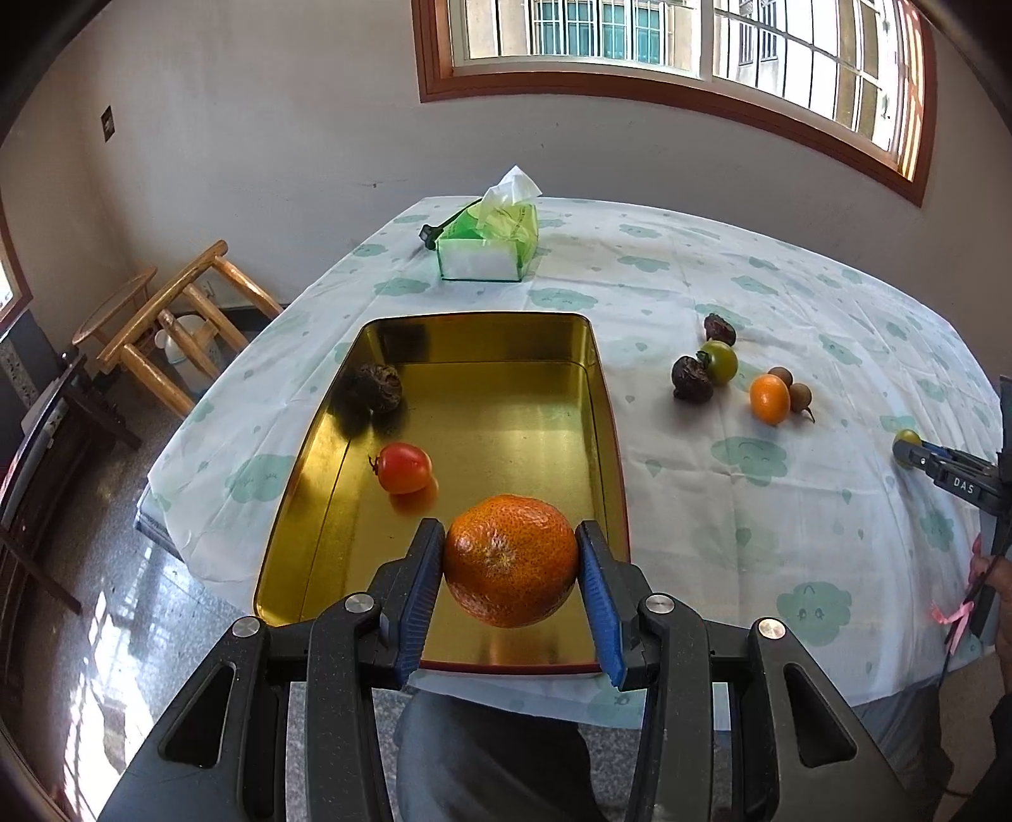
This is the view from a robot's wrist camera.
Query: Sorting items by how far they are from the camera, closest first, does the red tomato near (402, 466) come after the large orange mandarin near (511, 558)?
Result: yes
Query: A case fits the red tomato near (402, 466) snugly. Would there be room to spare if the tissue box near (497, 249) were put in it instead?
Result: no
